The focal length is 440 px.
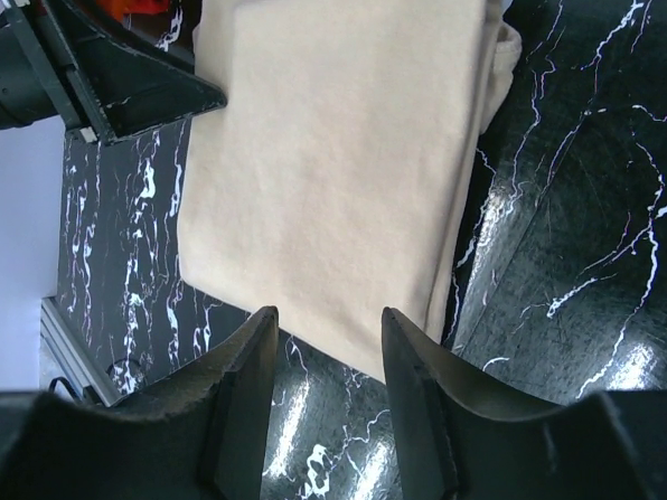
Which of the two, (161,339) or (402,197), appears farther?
(161,339)

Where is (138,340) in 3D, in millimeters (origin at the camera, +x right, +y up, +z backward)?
(-226, -105, -502)

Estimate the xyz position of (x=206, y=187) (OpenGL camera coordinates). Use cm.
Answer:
(-9.4, 4.6, -32.4)

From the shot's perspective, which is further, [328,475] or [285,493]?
[285,493]

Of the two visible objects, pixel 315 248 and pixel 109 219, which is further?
pixel 109 219

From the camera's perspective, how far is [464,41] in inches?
7.46

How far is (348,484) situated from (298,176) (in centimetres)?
21.6

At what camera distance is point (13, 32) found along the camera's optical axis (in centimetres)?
24.9

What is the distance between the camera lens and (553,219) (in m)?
0.200

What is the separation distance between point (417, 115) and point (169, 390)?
17.3 centimetres

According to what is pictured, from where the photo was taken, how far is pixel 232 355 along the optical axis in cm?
10.1

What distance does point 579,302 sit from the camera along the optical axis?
196mm

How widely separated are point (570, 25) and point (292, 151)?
153 mm

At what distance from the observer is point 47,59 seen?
25.8 cm

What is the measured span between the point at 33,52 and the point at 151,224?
0.216 m

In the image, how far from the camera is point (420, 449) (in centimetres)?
8.7

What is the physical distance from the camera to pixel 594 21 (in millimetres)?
182

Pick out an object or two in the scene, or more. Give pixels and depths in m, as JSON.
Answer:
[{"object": "tan shirt", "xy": [329, 156], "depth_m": 0.247}]
